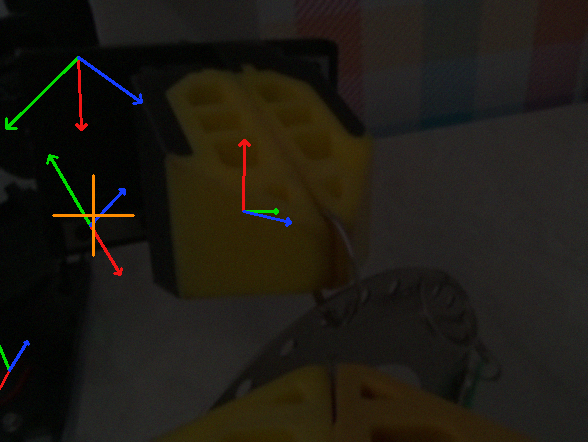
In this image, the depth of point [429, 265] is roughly 21 inches.
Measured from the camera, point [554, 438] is 15 inches away.
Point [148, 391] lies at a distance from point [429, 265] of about 11 inches.
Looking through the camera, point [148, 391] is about 18 inches away.
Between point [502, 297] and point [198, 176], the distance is 17 inches.
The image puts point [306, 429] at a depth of 3 inches.
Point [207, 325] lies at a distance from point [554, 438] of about 12 inches.
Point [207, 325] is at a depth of 20 inches.
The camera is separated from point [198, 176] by 4 inches.
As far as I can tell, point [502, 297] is 19 inches from the camera.
